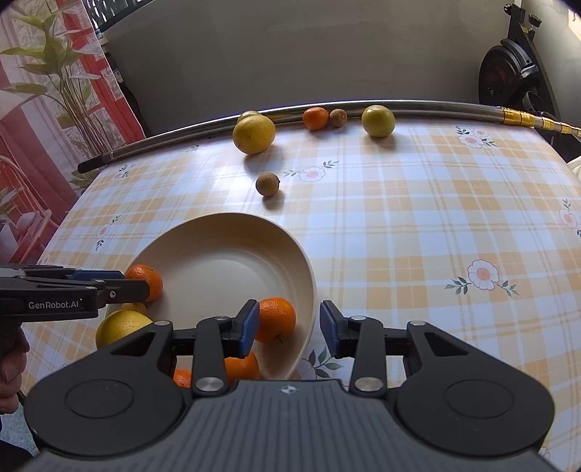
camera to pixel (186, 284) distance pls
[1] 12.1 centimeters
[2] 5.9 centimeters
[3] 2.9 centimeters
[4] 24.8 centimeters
4
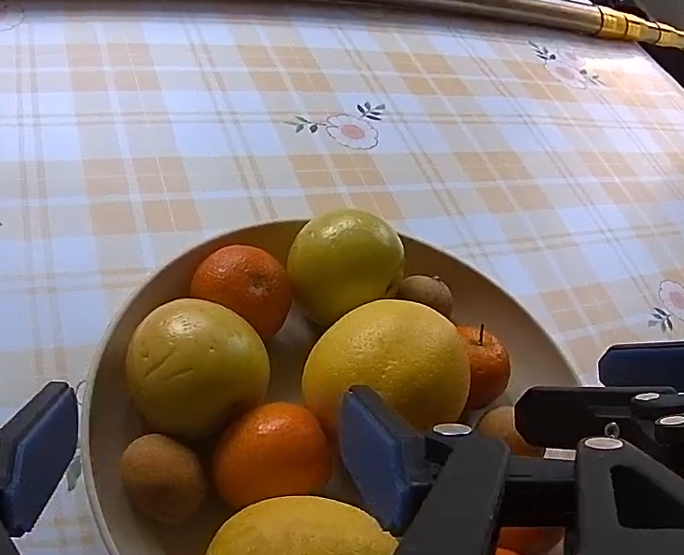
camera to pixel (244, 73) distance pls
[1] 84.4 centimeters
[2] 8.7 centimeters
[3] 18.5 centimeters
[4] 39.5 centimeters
4
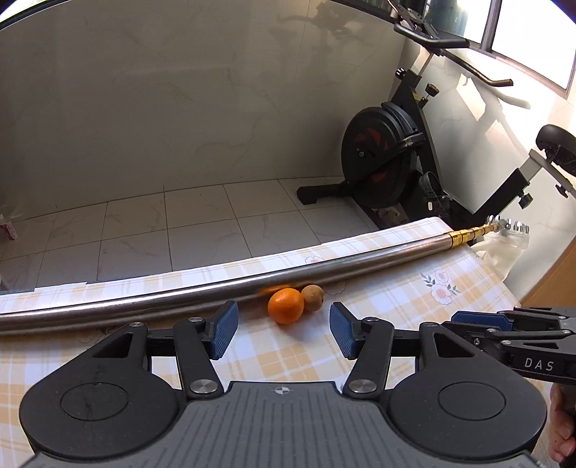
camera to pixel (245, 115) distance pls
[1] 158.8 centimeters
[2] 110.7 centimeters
2
